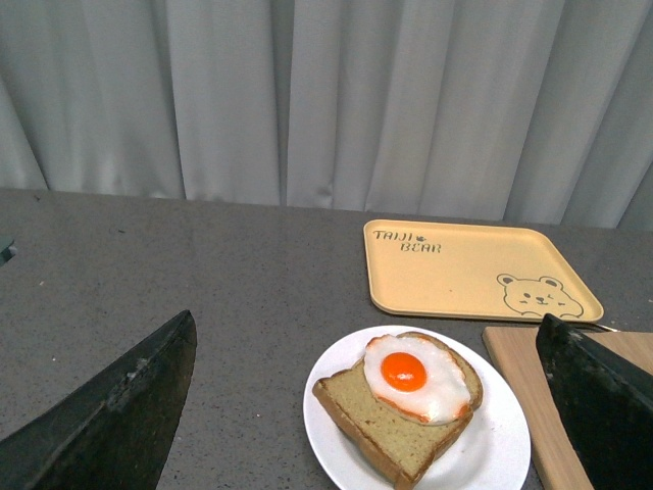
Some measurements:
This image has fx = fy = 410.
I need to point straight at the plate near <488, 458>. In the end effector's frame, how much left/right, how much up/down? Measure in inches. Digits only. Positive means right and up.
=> (5.0, -10.0)
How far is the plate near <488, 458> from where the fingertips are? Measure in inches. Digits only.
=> 12.2
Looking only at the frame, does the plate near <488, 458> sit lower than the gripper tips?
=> yes
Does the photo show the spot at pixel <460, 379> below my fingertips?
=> yes
